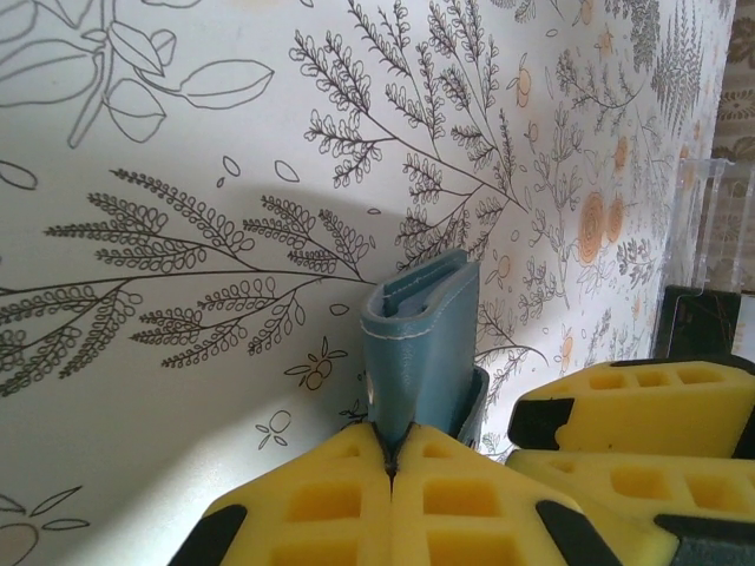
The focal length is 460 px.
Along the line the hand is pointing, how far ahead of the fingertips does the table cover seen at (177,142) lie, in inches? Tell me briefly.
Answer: Approx. 0.6 inches.
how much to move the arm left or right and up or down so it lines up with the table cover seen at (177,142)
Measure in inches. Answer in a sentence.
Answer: Shift it 1.5 inches left and 2.3 inches up.
